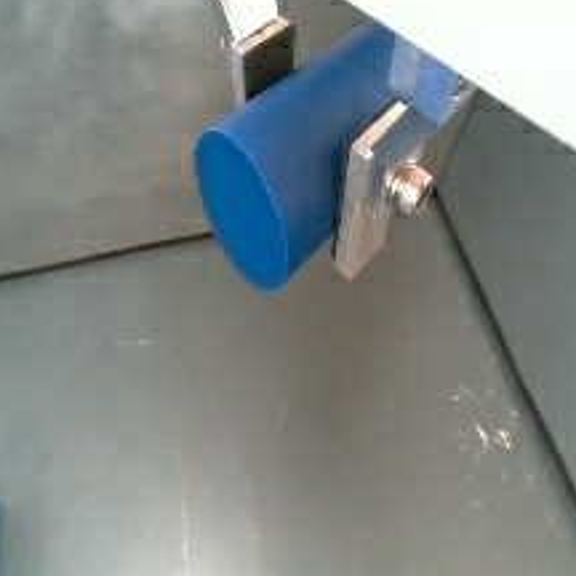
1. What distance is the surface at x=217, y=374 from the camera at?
Looks like 30.9 cm.
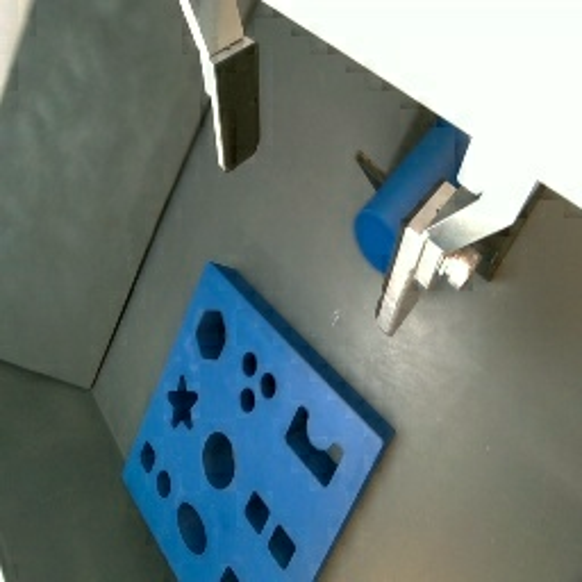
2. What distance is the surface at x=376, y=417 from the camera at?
Looks like 32.7 cm.
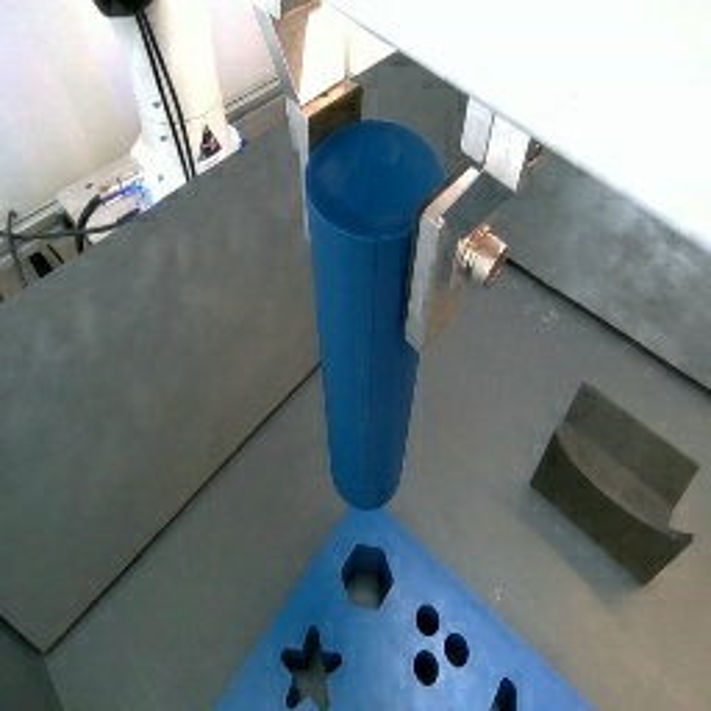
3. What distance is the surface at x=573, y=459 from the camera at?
Looks like 40.2 cm.
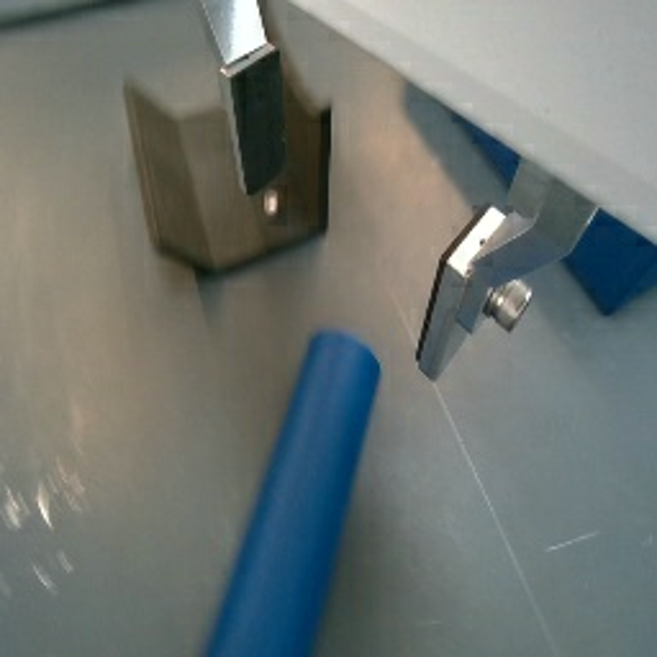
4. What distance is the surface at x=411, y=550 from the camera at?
Looks like 19.3 cm.
